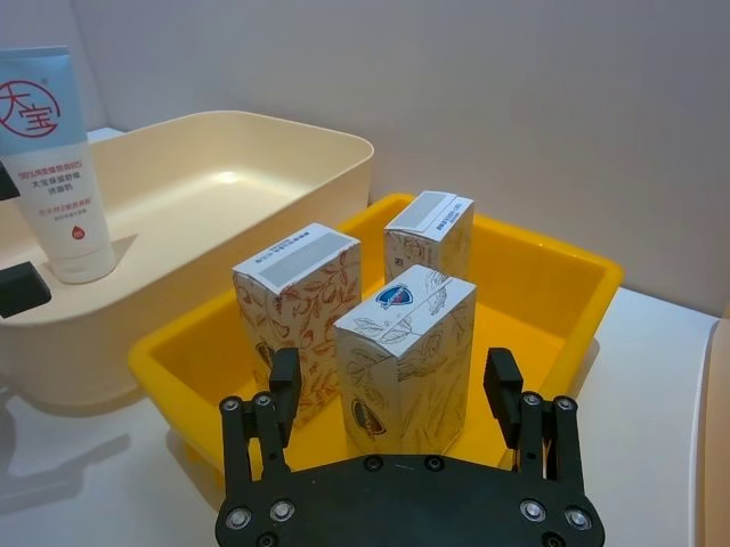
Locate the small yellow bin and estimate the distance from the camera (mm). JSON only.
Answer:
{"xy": [553, 279], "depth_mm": 308}

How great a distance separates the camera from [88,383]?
256 mm

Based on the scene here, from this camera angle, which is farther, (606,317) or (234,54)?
(234,54)

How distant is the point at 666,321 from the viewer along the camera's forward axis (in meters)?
0.348

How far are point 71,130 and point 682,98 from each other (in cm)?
43.7

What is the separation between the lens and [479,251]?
33.6cm

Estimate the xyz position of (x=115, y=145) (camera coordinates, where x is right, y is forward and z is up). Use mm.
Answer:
(-256, 453, 131)

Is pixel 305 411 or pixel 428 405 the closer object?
pixel 428 405

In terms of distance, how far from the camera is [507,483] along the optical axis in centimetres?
11.3

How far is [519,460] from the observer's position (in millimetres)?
129

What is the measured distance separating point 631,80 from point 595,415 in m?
0.233

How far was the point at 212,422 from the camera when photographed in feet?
0.602

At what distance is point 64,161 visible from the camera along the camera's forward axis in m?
0.333

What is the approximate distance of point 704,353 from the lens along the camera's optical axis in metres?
0.320

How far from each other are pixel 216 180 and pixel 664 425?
1.639 feet

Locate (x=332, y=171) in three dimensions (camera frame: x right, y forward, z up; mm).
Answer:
(-37, 484, 110)

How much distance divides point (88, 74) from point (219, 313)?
656 millimetres

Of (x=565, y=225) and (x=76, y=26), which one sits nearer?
(x=565, y=225)
